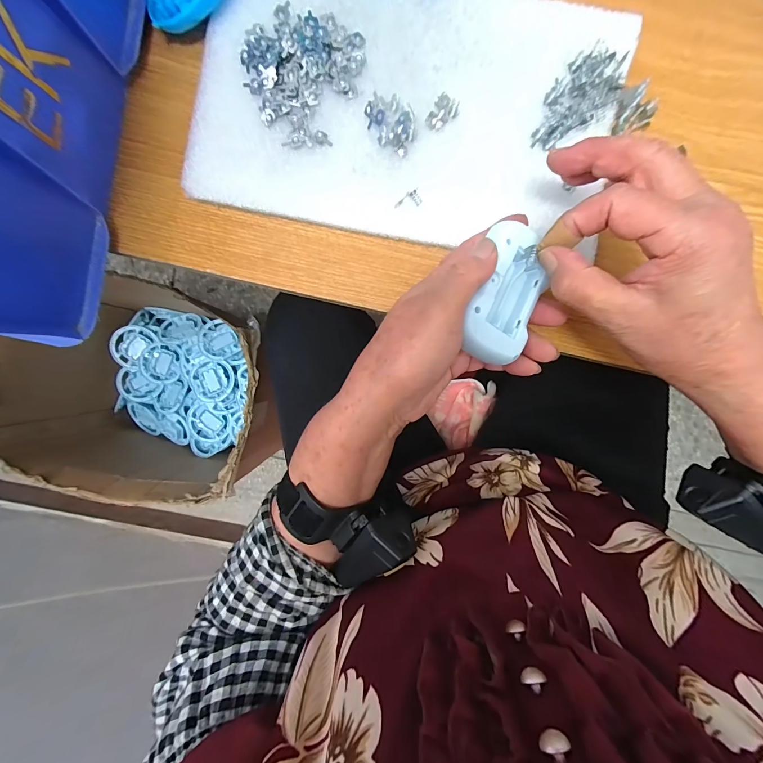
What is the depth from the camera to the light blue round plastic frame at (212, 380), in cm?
79.3
